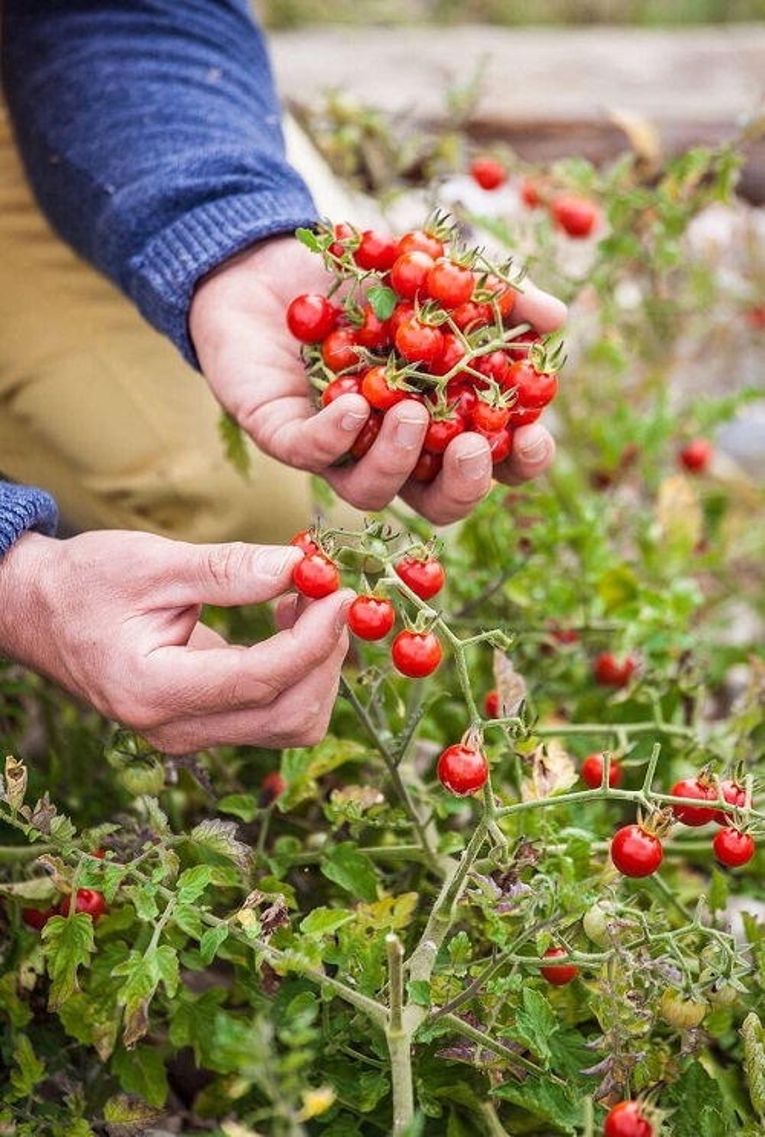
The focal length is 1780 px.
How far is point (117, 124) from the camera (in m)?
0.934
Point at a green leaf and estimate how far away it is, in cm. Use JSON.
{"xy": [66, 954], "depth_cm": 67.7}
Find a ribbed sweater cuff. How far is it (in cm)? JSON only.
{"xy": [207, 253], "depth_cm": 84.9}
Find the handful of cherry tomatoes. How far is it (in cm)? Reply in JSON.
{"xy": [421, 337], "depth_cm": 71.7}
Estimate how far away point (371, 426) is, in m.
0.756
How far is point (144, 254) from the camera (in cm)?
87.4
